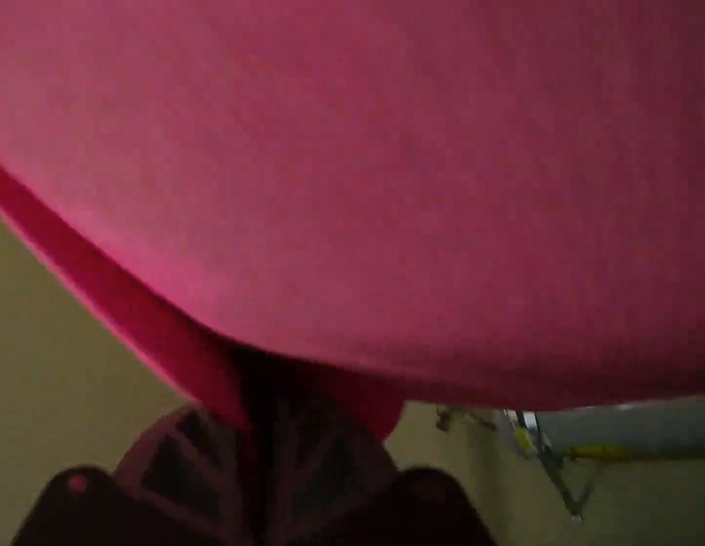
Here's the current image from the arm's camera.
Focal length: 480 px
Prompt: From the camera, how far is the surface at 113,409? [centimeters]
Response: Roughly 177.2 centimeters.

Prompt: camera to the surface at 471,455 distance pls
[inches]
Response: Roughly 88.0 inches from the viewpoint.

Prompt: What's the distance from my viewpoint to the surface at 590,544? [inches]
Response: 69.1 inches.

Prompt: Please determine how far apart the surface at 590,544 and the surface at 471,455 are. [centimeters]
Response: Around 62.4 centimeters, point to point.

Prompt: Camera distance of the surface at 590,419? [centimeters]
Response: The camera is 158.2 centimeters from the surface at 590,419.

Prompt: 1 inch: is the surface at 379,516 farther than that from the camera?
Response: yes

